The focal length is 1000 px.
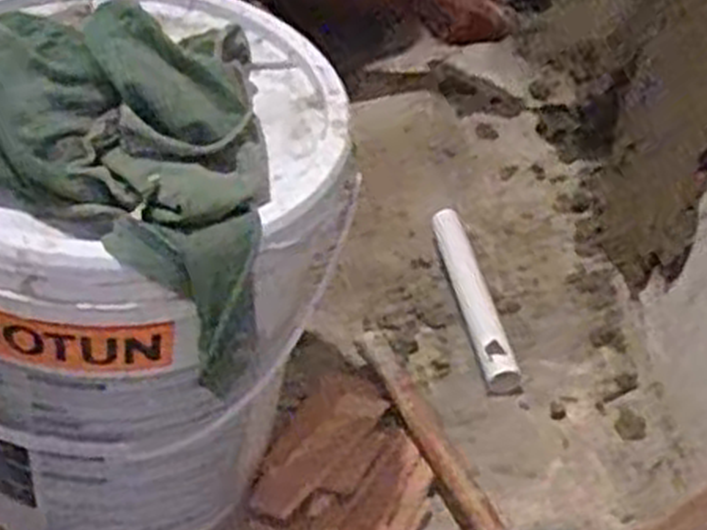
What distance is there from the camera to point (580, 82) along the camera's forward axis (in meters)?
1.317

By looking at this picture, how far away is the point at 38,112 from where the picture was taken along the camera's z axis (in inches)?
22.54

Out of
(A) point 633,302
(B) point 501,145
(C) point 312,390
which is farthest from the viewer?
(B) point 501,145

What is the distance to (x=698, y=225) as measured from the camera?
2.939ft

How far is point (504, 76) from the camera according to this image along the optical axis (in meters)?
1.356

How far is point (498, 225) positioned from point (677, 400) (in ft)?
0.991

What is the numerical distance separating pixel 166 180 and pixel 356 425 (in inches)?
14.89

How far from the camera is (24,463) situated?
684 mm

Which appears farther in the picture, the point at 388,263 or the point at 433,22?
the point at 433,22

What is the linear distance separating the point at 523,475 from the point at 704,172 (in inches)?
12.11

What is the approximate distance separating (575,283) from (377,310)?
8.74 inches

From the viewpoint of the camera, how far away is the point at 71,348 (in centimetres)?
58.2

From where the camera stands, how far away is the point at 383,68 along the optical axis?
137.6 cm

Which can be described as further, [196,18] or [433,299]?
[433,299]

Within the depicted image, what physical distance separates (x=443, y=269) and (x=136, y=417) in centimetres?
51.0

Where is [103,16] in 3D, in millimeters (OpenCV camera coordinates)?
(-149, -149, 585)

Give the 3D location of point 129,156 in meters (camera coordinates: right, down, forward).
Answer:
(-0.128, -0.062, 0.563)

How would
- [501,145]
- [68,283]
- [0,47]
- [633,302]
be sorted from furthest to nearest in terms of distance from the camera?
[501,145], [633,302], [0,47], [68,283]

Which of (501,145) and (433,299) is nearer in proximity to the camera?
(433,299)

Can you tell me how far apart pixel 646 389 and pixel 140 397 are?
520mm

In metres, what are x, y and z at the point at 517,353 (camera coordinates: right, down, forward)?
(0.156, 0.084, 0.990)

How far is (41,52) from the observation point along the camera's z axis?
58.8 centimetres

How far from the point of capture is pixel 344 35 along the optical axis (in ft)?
4.566
